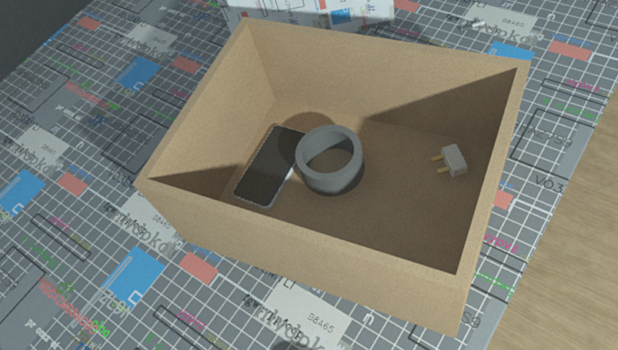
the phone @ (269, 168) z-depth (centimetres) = 77.5
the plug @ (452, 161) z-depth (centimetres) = 70.8
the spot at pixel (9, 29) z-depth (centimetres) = 101.3
